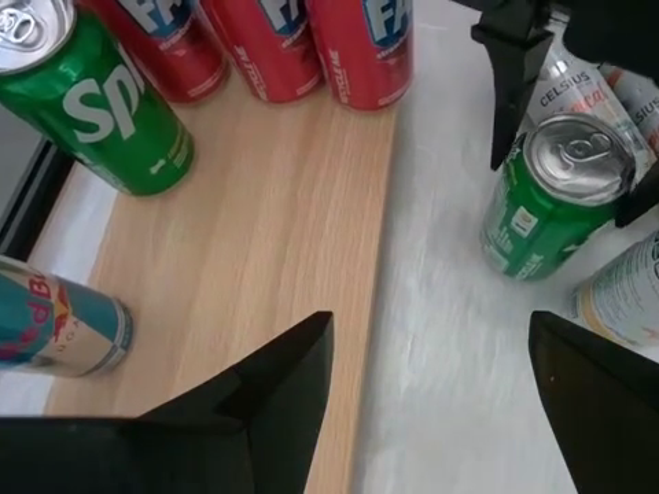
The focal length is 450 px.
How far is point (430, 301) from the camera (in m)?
0.324
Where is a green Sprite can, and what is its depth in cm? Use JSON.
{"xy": [569, 163], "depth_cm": 21.7}
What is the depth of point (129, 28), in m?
0.267
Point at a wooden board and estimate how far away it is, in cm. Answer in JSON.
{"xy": [242, 253], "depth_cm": 29.6}
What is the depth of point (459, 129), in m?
0.371
